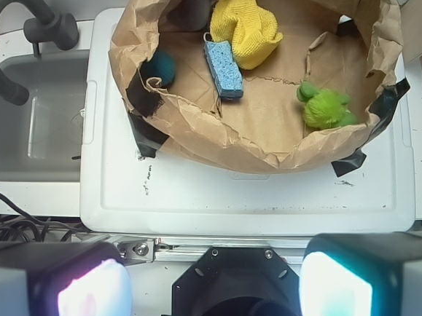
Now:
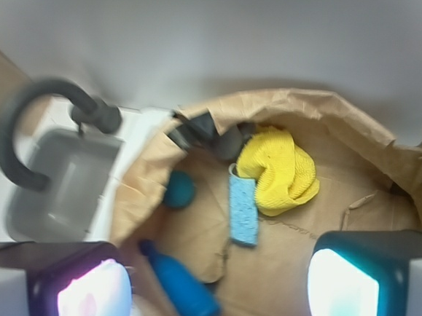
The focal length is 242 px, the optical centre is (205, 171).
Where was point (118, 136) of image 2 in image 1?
[79, 48]
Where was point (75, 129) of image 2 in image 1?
[31, 52]
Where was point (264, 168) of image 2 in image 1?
[236, 22]
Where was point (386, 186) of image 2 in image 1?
[333, 31]
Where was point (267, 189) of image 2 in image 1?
[242, 41]
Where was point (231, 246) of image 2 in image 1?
[221, 106]
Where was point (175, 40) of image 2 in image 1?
out of view
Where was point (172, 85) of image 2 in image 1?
out of view
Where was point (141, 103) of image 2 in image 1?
[94, 7]
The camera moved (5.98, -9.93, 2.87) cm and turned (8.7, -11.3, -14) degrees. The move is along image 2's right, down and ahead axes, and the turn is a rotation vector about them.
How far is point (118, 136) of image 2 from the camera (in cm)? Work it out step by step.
Same point in image 1: (79, 48)
Lens distortion: too large to triangulate
Depth ≈ 34.2 cm
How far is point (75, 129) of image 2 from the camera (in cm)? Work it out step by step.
Same point in image 1: (31, 52)
Lens distortion: too large to triangulate
Depth ≈ 36.6 cm
